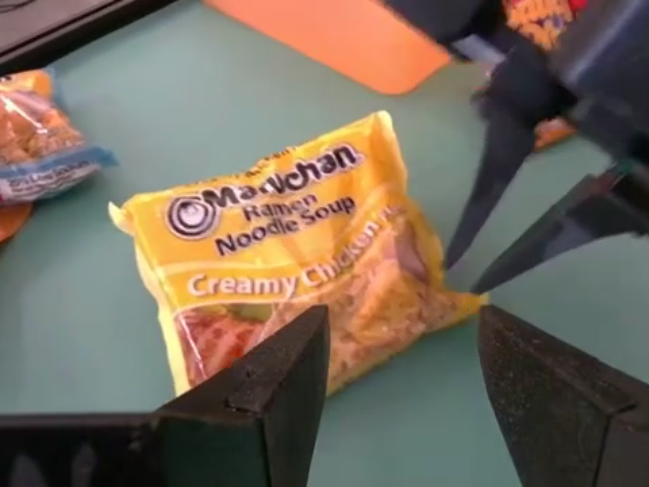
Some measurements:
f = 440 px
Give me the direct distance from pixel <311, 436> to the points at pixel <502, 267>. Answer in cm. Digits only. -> 12.1
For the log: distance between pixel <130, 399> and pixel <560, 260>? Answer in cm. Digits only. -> 22.8
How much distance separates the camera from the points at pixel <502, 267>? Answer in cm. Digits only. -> 17.7
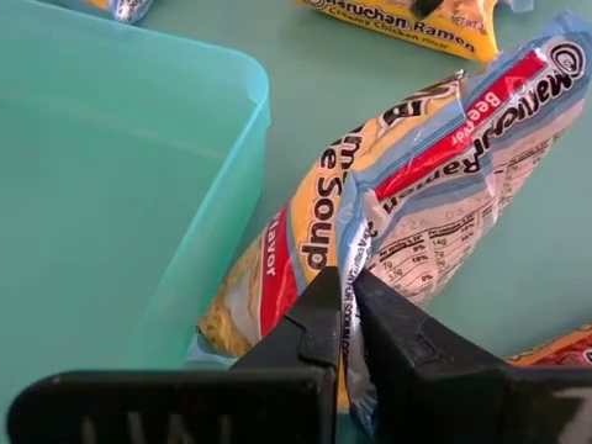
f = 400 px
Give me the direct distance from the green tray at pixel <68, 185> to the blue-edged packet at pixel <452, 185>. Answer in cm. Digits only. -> 18.9
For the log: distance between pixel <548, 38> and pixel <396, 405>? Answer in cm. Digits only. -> 9.4
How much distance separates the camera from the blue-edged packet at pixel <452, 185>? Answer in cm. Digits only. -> 9.6
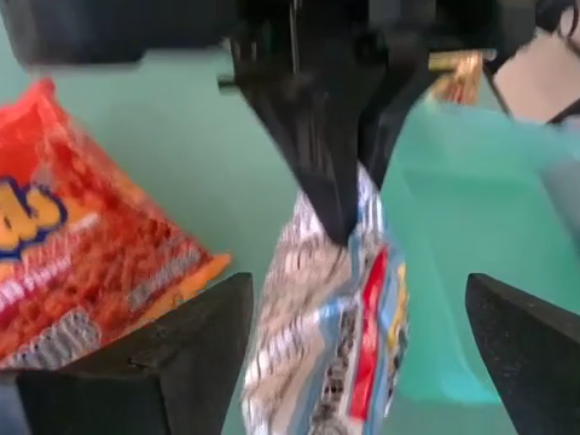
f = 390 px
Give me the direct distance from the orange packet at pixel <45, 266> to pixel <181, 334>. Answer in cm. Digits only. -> 10.5
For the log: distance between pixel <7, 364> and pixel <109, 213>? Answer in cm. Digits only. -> 6.3
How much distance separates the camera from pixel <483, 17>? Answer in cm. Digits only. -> 14.3
